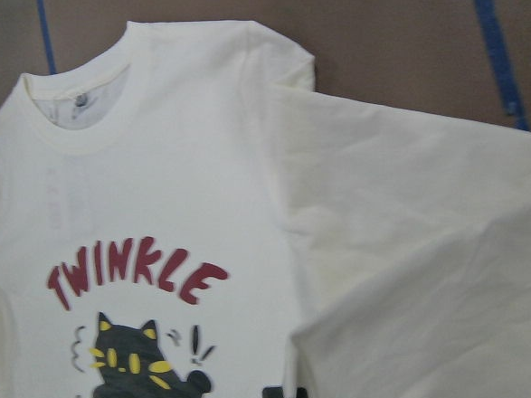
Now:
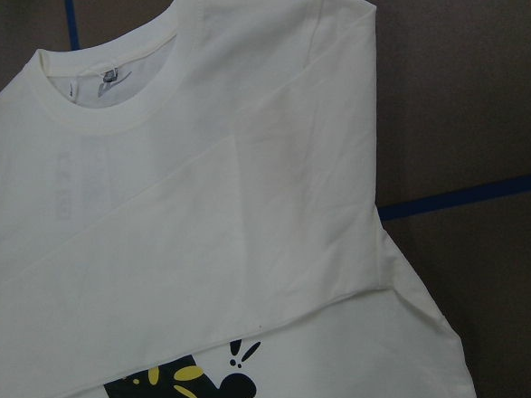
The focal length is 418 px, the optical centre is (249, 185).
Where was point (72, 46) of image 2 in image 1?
[50, 69]
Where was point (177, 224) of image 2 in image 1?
[141, 238]
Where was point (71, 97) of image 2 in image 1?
[52, 119]
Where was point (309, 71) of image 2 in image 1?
[241, 103]
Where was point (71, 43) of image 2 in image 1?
[48, 66]
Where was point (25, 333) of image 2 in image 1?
[36, 320]
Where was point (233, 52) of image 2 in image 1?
[178, 81]
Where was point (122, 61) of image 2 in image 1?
[89, 87]
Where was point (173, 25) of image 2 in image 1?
[127, 54]
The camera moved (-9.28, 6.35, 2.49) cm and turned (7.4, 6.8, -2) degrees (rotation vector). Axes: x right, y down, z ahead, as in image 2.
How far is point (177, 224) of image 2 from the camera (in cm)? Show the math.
Same point in image 1: (141, 238)
Lens distortion: small
Without the rotation = (141, 238) rotated by (-7.4, -6.8, 2) degrees = (80, 292)
Disparity in x = 80 - 177 = -97 px
Pixels from centre = 80 - 249 = -169 px
Depth = (focal length × move right - pixels from centre × move ahead) / disparity = (418 × (-9.28) - (-169) × 2.49) / (-97) = (-3879.04 - (-420.81)) / (-97) = -3458.23 / (-97) = 35.7 cm
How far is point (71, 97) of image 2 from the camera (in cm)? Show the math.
Same point in image 1: (52, 119)
Lens distortion: small
Without the rotation = (52, 119) rotated by (-7.4, -6.8, 2) degrees = (-8, 163)
Disparity in x = -8 - 71 = -79 px
Pixels from centre = -8 - 249 = -257 px
Depth = (focal length × move right - pixels from centre × move ahead) / disparity = (418 × (-9.28) - (-257) × 2.49) / (-79) = (-3879.04 - (-639.93)) / (-79) = -3239.11 / (-79) = 41.0 cm
